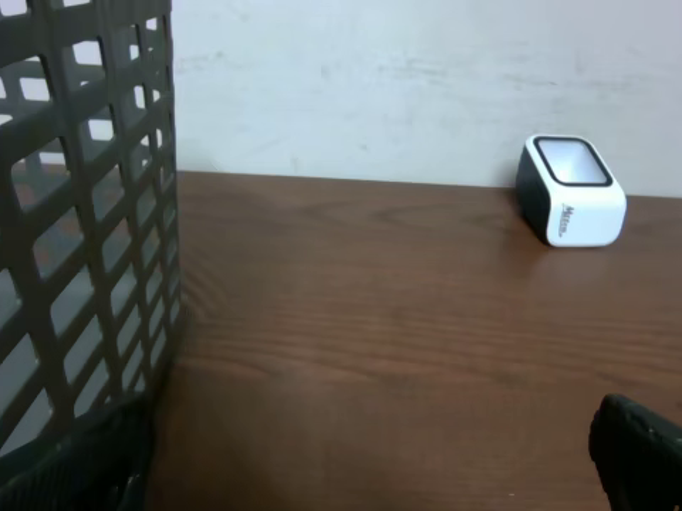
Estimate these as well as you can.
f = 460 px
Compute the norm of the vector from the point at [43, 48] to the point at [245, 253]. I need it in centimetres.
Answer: ~32.6 cm
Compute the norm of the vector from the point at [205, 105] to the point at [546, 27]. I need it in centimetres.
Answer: ~41.3 cm
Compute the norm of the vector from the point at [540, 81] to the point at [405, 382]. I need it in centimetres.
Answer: ~42.2 cm
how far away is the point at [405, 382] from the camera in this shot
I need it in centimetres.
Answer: ~31.8 cm
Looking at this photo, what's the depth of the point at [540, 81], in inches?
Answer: ~21.3 in
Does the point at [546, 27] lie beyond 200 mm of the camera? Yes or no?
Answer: yes
